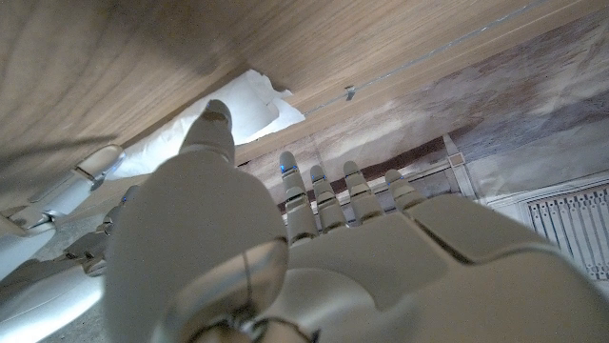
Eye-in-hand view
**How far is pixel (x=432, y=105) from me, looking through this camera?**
Approximately 50.2cm.

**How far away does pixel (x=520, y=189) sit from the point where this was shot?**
Depth: 44.0cm.

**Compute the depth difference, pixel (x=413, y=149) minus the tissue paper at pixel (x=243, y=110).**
Around 36.2cm deeper.

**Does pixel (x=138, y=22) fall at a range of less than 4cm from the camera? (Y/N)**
N

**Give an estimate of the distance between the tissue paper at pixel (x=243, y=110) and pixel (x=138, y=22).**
approx 7.7cm

